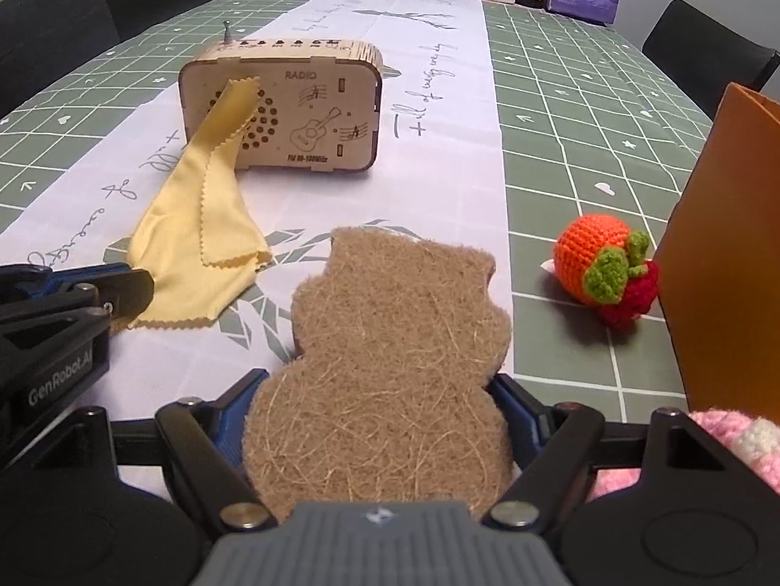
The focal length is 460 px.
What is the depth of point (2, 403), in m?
0.06
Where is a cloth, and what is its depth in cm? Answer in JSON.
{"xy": [204, 227], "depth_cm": 21.2}
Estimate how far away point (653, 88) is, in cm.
49.7
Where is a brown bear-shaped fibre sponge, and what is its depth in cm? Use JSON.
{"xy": [389, 350], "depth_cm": 13.1}
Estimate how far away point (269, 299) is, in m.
0.19
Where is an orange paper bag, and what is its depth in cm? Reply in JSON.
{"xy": [776, 277], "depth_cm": 12.1}
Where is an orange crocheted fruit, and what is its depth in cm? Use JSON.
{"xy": [604, 258], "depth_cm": 17.3}
